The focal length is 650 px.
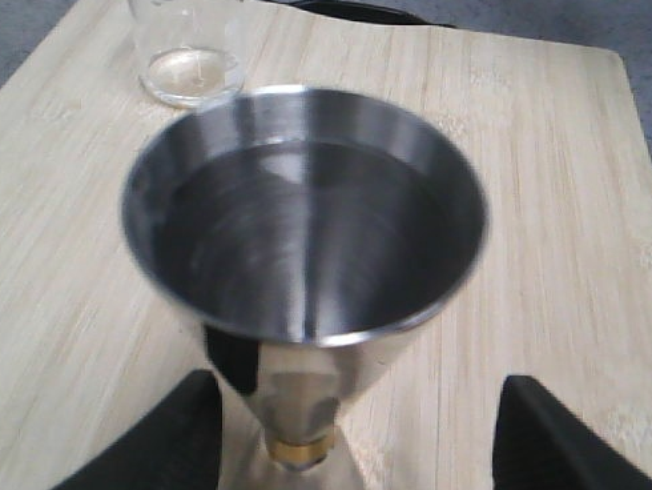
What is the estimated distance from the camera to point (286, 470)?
0.440 ft

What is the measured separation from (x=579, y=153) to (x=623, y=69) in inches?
3.04

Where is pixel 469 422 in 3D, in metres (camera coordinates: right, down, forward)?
(0.042, 0.052, 0.191)

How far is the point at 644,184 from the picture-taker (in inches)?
10.39

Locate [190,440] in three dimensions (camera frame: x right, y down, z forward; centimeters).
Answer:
(-1.8, 2.7, 9.2)

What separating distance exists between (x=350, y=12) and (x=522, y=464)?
0.307 metres

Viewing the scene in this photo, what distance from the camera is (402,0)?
39.5cm

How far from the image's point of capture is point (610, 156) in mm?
275

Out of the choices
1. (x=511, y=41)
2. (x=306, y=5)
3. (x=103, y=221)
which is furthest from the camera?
(x=306, y=5)

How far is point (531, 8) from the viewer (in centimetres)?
39.7

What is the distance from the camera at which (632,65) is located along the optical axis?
1.183ft

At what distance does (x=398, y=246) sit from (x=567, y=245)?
15.7cm

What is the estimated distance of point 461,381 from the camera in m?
0.200

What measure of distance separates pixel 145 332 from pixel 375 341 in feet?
0.483

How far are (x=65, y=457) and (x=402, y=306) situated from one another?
120mm

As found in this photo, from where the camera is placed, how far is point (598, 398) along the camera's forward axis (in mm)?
198

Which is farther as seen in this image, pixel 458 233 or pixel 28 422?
pixel 28 422

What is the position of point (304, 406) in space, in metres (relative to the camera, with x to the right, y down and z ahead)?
(-0.003, 0.023, 0.095)

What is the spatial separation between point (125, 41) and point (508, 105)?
18.0cm

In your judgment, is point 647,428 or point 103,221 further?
point 103,221

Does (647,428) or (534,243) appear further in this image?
(534,243)

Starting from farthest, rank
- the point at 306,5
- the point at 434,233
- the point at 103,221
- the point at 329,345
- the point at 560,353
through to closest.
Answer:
the point at 306,5 → the point at 103,221 → the point at 560,353 → the point at 434,233 → the point at 329,345

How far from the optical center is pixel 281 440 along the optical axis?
0.399ft
